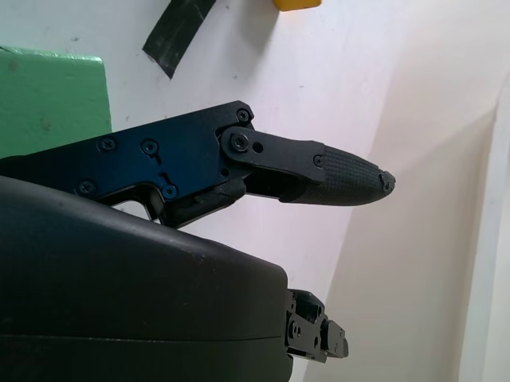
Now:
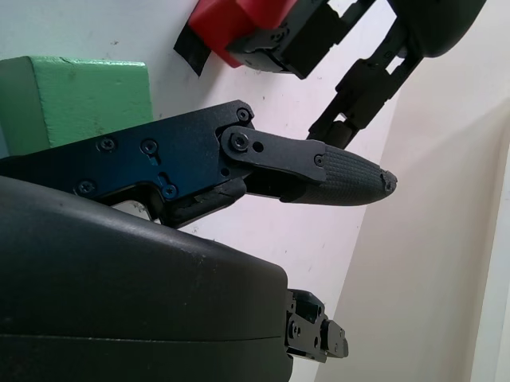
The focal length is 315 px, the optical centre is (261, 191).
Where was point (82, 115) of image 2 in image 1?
[25, 110]
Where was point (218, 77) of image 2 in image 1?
[191, 80]
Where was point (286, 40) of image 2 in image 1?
moved
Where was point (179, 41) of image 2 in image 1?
[149, 42]
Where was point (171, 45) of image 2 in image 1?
[140, 46]
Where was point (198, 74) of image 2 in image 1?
[170, 76]
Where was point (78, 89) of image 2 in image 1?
[20, 81]
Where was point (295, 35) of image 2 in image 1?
moved
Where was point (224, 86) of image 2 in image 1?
[197, 89]
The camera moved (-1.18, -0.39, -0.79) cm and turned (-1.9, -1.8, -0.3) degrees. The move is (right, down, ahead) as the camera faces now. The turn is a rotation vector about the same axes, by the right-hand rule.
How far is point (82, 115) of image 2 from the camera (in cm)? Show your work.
Match in image 1: (25, 110)
Lens distortion: small
With the camera's turn undone = (25, 110) rotated by (1.9, 1.8, 0.3) degrees = (39, 100)
Parallax in x = 39 - 82 = -43 px
Pixels from centre = 39 - 261 = -222 px
Depth = (focal length × move right - pixels from centre × move ahead) / parallax = (315 × (-1.18) - (-222) × (-0.79)) / (-43) = (-371.7 - 175.38) / (-43) = -547.08 / (-43) = 12.7 cm
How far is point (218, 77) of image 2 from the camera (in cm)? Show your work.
Match in image 1: (191, 80)
Lens distortion: small
With the camera's turn undone = (191, 80) rotated by (1.9, 1.8, 0.3) degrees = (201, 69)
Parallax in x = 201 - 218 = -17 px
Pixels from centre = 201 - 261 = -60 px
Depth = (focal length × move right - pixels from centre × move ahead) / parallax = (315 × (-1.18) - (-60) × (-0.79)) / (-17) = (-371.7 - 47.4) / (-17) = -419.1 / (-17) = 24.7 cm
